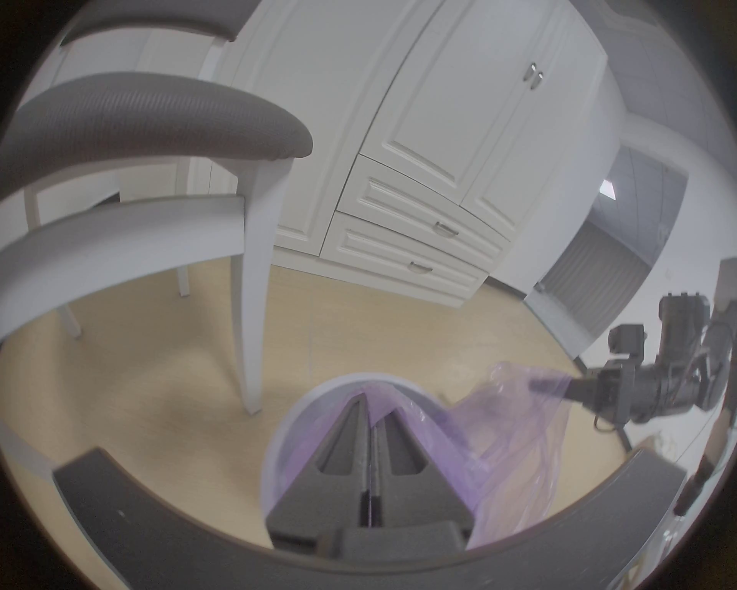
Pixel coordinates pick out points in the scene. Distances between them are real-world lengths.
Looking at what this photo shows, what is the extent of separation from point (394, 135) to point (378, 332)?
602 millimetres

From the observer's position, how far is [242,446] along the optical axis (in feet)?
0.851

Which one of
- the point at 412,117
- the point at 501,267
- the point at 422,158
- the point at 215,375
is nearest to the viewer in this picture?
the point at 215,375

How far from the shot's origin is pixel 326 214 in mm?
591

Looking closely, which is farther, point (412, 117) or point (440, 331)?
point (440, 331)

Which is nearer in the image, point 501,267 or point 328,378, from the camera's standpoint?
point 328,378

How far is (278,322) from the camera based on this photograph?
0.508m

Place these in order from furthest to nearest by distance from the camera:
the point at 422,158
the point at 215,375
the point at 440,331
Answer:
the point at 440,331
the point at 422,158
the point at 215,375

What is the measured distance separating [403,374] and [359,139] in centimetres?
67.6

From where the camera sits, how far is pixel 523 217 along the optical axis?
2.331 feet

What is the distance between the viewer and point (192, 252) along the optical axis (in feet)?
0.304

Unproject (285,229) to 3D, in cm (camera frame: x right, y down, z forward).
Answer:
(-27.0, -21.7, 59.7)

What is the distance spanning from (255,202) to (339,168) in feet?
1.652

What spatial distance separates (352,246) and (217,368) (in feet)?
1.776

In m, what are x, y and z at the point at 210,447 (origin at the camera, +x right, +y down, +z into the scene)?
(-0.268, 0.258, 0.230)

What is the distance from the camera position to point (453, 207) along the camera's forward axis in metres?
0.639

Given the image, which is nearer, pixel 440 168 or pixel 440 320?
pixel 440 168

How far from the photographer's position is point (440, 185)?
0.583 metres

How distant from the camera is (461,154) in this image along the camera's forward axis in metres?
0.521

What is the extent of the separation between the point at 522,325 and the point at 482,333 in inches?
30.52

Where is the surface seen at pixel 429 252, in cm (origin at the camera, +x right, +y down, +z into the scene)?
(24.1, -17.3, 75.3)

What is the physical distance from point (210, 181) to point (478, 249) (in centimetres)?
100.6

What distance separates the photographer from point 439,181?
0.573 meters
